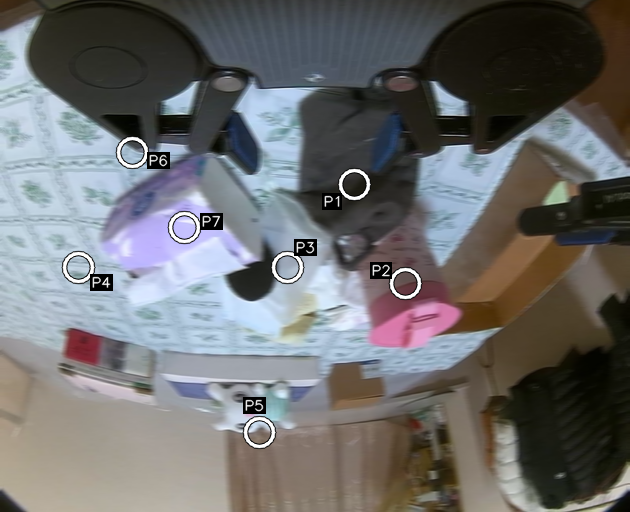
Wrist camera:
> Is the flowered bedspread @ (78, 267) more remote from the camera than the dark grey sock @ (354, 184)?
yes
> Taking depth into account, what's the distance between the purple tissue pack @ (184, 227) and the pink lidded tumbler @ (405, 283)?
7.6 in
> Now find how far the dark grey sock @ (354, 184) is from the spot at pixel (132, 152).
8.4 in
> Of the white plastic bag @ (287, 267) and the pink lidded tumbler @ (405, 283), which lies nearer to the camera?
the pink lidded tumbler
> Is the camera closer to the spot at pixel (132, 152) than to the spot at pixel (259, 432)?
yes
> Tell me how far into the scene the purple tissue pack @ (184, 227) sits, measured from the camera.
8.5 in
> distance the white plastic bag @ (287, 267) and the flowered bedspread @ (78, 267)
12.8 in
